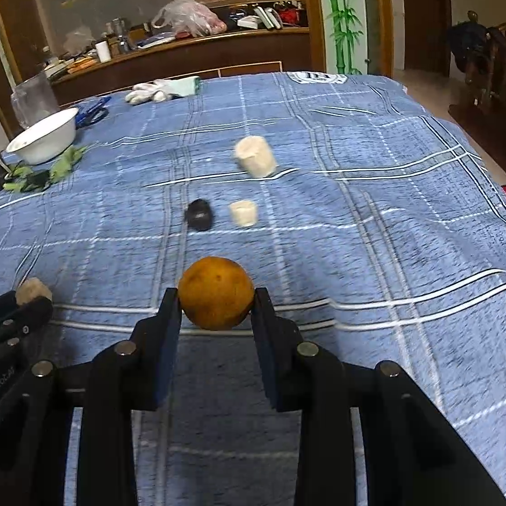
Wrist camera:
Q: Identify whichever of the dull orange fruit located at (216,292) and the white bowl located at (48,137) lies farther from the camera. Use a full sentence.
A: In this photo, of the dull orange fruit located at (216,292) and the white bowl located at (48,137), the more distant one is the white bowl.
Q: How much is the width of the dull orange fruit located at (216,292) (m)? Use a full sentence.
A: The width across the dull orange fruit located at (216,292) works out to 0.030 m.
